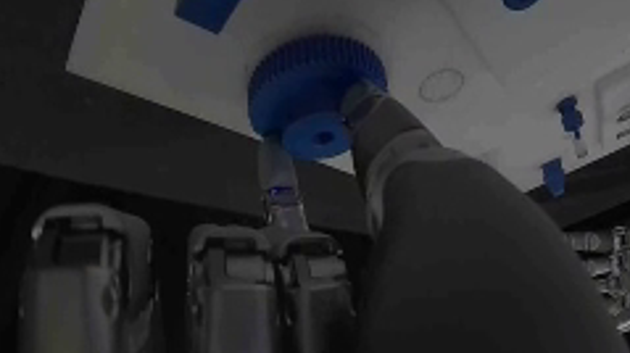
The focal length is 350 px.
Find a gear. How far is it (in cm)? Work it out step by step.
Location: (299, 85)
Opposite edges: (281, 143), (345, 38)
Size in pixels = √((345 - 281)² + (143 - 38)²) = 123 px
Physical size ≈ 4.4 cm
Depth = focal length × physical size / size in pixels = 350 × 4.4 / 123 = 12.5 cm
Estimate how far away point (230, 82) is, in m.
0.139
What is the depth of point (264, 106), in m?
0.134
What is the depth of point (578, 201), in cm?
47.9
